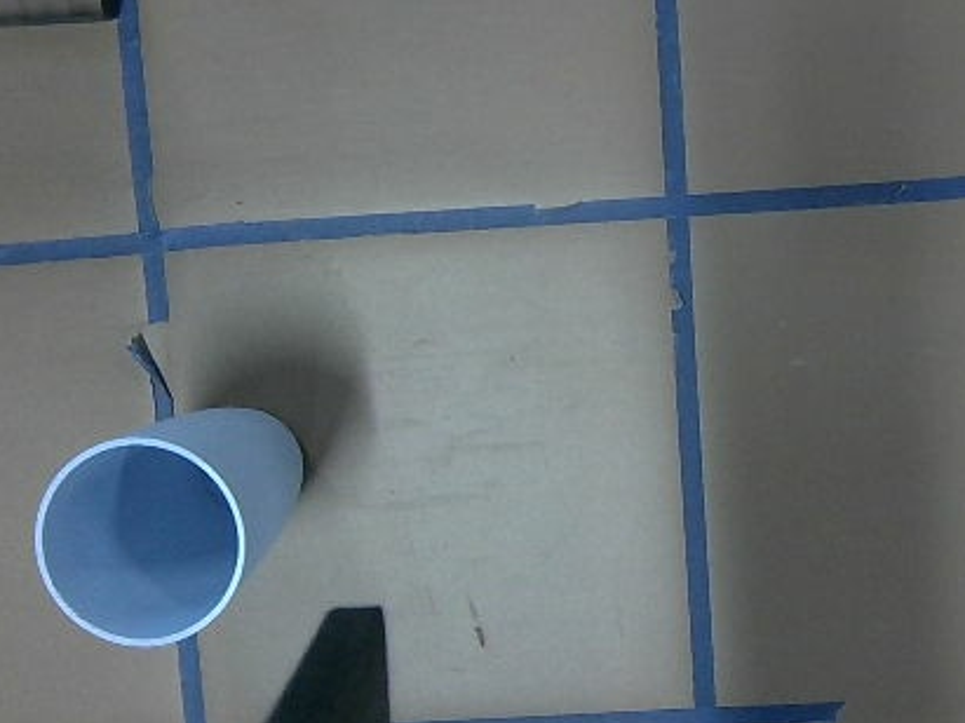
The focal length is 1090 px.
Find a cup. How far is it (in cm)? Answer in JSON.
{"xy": [153, 526], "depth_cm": 46.9}
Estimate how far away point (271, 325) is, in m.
0.499
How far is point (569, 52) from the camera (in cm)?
48.4
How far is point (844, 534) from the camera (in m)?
0.497
